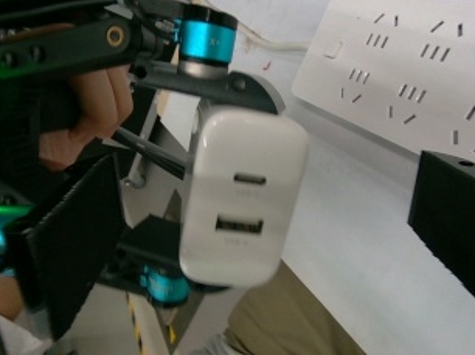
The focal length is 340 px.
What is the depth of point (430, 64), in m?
0.194
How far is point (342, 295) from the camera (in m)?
0.246
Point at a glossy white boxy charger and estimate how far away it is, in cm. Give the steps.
Pixel: (250, 143)
Edges: (224, 284), (256, 111)
Span in pixels = √((256 − 224)² + (284 − 111)²) = 176 px
True span ≈ 4.8 cm
Distance = focal length × true span ÷ span in pixels = 340 × 4.8 ÷ 176 = 9.3 cm
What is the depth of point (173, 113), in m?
0.532
